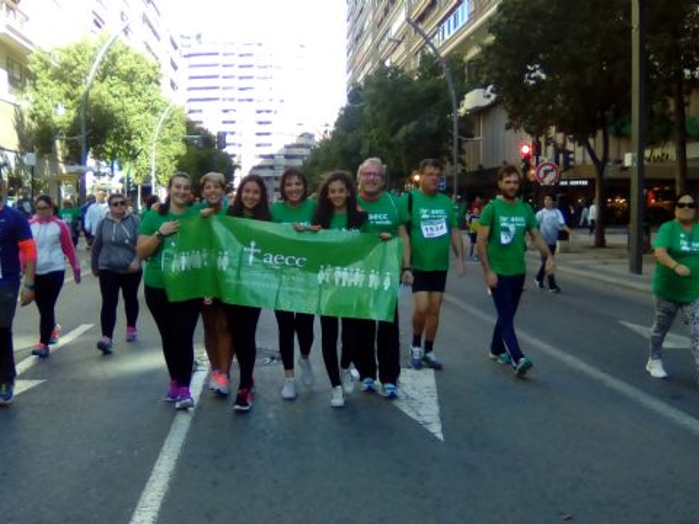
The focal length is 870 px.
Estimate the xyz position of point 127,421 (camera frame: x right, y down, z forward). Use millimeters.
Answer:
(-1585, 1138, 6170)

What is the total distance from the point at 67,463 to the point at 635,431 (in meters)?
3.75

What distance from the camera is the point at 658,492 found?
4749 mm

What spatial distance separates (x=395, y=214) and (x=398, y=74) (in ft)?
142

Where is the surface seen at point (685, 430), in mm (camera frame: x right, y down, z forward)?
(2317, 1162, 6056)

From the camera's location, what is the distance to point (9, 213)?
660 centimetres

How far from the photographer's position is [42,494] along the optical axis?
4.64 meters

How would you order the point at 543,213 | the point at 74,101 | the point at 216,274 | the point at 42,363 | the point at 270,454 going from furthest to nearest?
the point at 74,101, the point at 543,213, the point at 42,363, the point at 216,274, the point at 270,454

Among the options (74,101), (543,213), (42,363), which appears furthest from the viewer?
(74,101)

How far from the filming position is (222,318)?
271 inches

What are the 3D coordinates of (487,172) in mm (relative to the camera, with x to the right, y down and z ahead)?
(8429, -5489, 53478)

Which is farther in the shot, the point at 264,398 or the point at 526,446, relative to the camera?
the point at 264,398

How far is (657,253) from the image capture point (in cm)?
745

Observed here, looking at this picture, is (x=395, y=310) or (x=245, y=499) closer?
(x=245, y=499)

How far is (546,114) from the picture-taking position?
88.6 ft

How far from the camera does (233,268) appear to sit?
6751mm

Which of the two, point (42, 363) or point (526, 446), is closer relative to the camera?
point (526, 446)

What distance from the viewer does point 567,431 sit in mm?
5983

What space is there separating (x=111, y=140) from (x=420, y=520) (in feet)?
144

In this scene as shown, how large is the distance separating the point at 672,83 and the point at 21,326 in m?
18.1

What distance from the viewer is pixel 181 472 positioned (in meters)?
5.02

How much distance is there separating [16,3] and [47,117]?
5.92m

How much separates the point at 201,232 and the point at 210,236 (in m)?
0.08
